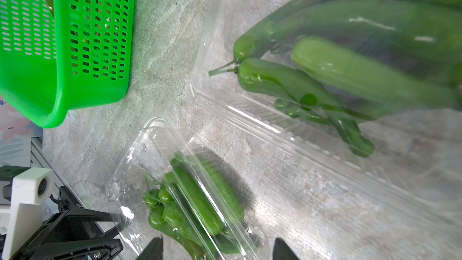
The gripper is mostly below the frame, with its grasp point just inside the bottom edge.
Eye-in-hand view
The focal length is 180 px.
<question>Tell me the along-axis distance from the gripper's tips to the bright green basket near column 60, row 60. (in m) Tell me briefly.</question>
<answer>It's 0.123 m.</answer>
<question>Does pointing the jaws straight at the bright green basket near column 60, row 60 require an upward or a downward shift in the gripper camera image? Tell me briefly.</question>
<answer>Up.</answer>
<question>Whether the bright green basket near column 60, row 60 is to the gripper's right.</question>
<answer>No</answer>
